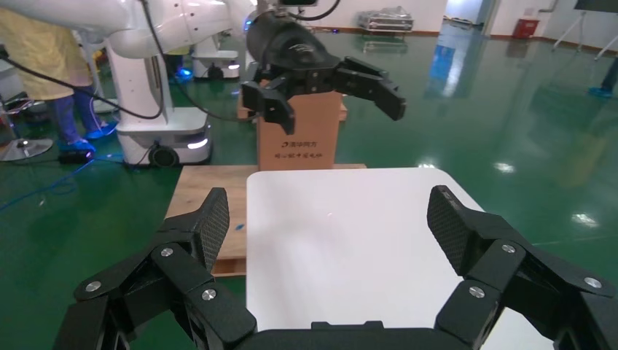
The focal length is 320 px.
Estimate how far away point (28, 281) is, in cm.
158.6
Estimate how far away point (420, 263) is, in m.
0.63
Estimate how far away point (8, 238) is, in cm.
184.2
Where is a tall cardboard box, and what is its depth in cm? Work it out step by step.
Location: (301, 151)
Endpoints: (257, 132), (337, 130)
Span in pixels = √((337 - 257)² + (132 - 130)²) = 80 px
Physical span ≈ 41.7 cm
Distance from the camera = focal length · physical span / span in pixels = 320 · 41.7 / 80 = 166.8 cm
